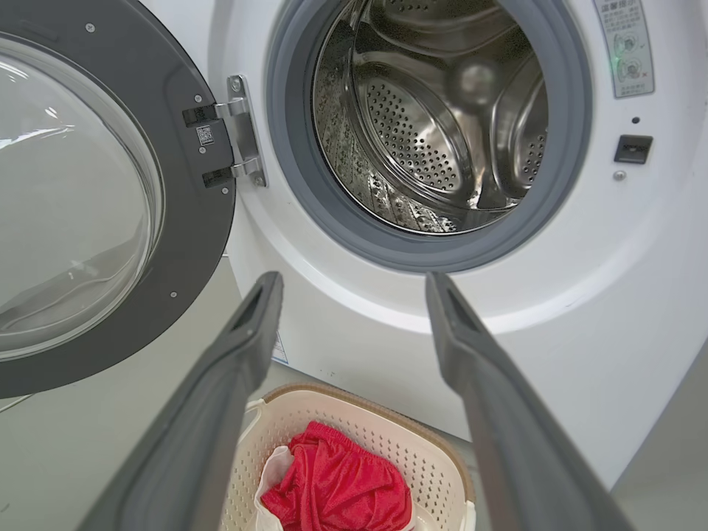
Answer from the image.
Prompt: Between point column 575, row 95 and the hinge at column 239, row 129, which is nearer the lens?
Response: Point column 575, row 95

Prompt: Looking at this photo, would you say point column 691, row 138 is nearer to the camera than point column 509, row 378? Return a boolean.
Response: False

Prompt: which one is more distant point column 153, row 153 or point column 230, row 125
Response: Point column 230, row 125

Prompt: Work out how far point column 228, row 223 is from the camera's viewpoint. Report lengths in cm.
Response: 48.7 cm

